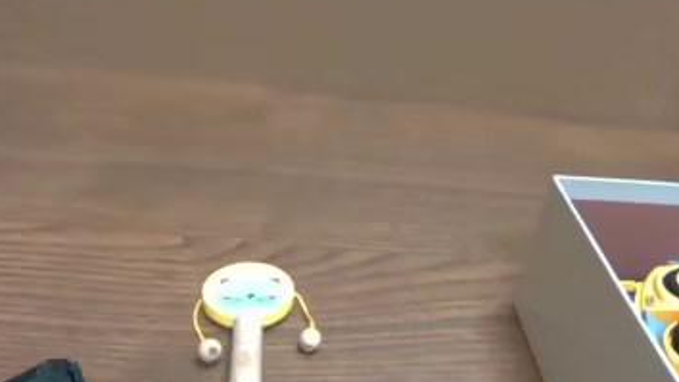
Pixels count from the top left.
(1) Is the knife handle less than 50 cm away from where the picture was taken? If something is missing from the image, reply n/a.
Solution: n/a
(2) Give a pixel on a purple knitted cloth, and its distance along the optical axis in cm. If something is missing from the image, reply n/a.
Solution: n/a
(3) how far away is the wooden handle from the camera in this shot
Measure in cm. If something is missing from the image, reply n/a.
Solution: roughly 32 cm
